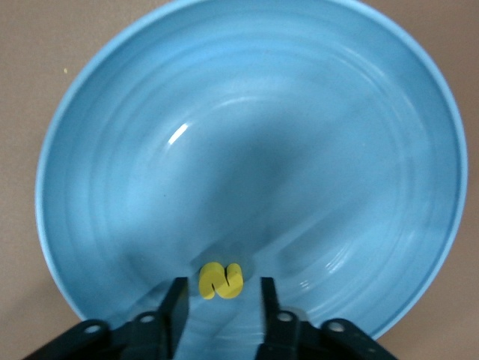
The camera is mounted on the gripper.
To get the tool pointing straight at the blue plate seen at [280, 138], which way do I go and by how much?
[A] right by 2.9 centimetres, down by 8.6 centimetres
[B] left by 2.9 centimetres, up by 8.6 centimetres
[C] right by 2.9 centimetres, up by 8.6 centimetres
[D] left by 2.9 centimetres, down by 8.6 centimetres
[C] right by 2.9 centimetres, up by 8.6 centimetres
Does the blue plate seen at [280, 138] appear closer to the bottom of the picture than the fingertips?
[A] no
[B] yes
[A] no
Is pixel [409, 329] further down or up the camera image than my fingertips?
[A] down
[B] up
[A] down
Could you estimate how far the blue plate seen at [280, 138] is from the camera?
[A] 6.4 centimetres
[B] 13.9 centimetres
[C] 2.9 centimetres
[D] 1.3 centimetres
[B] 13.9 centimetres
